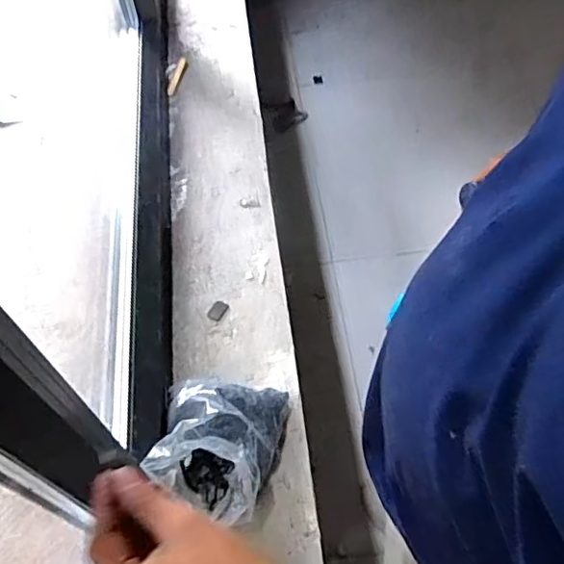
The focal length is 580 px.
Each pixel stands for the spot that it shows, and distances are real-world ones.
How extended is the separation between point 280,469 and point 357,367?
79.0 centimetres

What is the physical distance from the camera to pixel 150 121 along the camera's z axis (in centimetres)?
111.2

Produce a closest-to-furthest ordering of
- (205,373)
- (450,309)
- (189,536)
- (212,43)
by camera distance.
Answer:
(450,309) < (189,536) < (205,373) < (212,43)

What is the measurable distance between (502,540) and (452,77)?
216.4cm

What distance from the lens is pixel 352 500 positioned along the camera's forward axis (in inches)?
56.44

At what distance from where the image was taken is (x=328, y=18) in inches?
87.00

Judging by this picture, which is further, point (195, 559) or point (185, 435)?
point (185, 435)

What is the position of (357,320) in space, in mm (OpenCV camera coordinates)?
(211, 109, 1634)

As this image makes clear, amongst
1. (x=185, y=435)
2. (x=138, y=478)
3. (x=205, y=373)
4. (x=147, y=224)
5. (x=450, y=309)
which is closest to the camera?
(x=450, y=309)

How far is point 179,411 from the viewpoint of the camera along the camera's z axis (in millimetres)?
789

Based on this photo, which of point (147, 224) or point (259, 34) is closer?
point (147, 224)

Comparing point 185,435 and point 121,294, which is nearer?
point 185,435

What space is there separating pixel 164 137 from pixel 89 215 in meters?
1.320

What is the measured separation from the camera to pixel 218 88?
1.210 m

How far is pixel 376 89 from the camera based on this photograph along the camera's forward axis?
2180 millimetres

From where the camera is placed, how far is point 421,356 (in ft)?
1.175

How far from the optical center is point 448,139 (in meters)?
2.193

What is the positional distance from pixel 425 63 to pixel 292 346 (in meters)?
1.698

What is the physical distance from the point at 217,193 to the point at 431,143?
1351 mm

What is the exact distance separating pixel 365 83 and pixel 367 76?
0.098 ft

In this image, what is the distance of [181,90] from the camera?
3.967 feet

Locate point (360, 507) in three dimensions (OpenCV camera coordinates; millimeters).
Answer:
(193, 555, 1435)

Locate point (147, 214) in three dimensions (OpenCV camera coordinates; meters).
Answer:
(-0.228, -0.115, 0.992)
